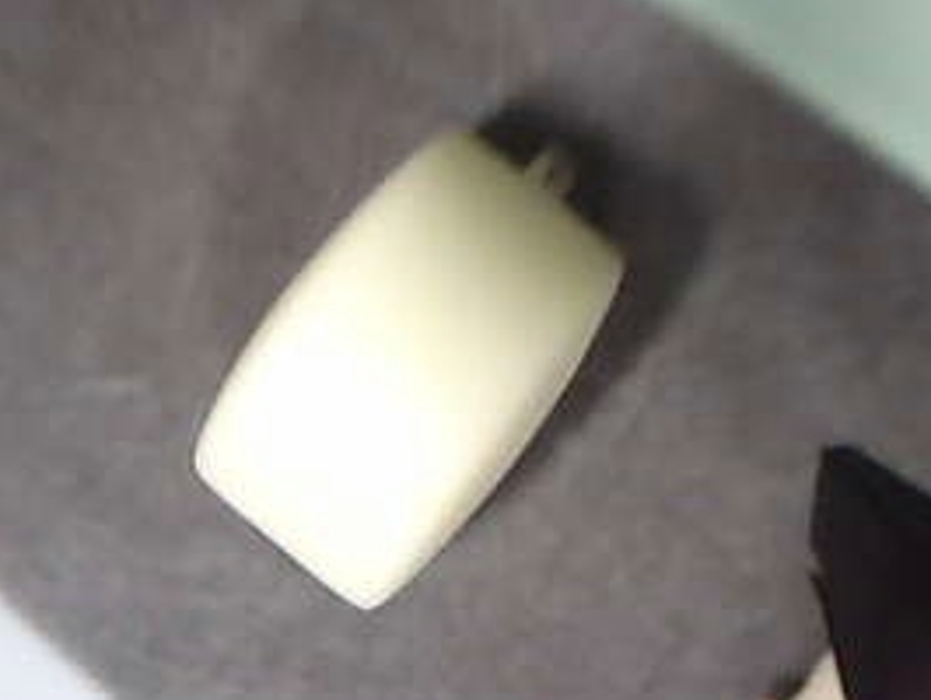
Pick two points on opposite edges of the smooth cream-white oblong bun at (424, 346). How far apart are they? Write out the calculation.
Physical size ≈ 6.9 cm
Opposite edges: (270, 540), (570, 165)
Apparent size = √((570 − 270)² + (540 − 165)²) = 480 px
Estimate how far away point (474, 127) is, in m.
0.237
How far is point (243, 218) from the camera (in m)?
0.249
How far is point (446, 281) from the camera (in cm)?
20.3
